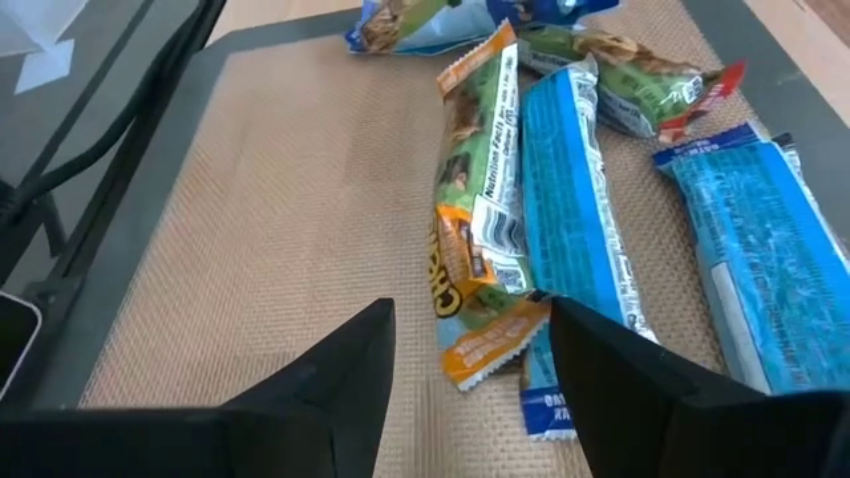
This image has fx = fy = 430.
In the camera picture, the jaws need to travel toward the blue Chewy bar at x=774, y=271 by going up.
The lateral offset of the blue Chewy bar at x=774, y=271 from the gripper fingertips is 8cm right.
